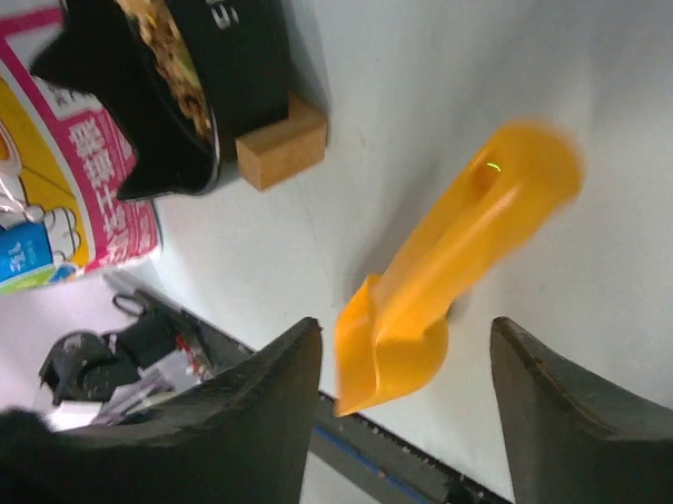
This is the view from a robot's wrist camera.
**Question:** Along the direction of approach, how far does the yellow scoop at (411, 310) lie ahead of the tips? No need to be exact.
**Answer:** About 3 centimeters.

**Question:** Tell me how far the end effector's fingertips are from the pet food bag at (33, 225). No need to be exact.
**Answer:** It measures 33 centimeters.

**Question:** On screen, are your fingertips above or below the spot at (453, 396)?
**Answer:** In the photo, the fingertips are above the spot at (453, 396).

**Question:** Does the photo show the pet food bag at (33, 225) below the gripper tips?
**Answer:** No.

